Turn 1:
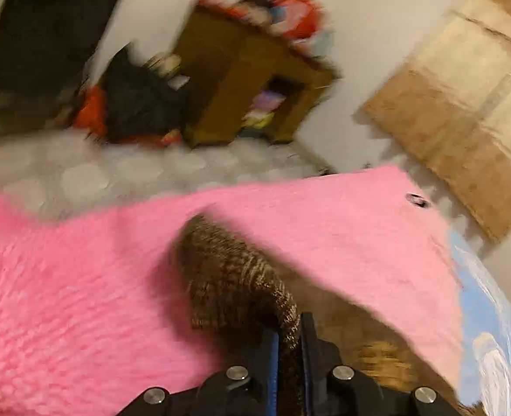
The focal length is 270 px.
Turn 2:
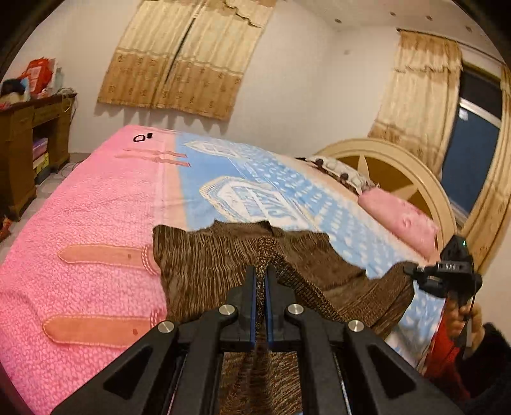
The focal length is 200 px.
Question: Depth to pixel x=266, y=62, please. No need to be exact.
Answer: 165 centimeters

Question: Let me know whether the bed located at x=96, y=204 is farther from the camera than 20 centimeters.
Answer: yes

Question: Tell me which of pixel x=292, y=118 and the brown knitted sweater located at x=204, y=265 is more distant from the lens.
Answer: pixel x=292, y=118

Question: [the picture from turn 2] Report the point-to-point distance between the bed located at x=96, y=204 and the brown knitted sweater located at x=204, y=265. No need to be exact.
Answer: 24 centimeters

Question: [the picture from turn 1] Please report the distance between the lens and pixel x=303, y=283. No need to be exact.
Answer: 18 centimeters

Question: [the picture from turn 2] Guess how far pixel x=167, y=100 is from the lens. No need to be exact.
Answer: 149 centimeters

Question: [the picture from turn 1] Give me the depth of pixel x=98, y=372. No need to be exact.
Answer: 8 centimeters

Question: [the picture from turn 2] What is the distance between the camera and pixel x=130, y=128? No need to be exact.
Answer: 86 centimeters

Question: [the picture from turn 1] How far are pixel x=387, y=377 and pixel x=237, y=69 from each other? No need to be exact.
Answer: 133 centimeters

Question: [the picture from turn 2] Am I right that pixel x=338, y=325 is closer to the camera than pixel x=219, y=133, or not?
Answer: yes

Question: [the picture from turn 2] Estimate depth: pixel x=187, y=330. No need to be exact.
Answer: 7 centimeters

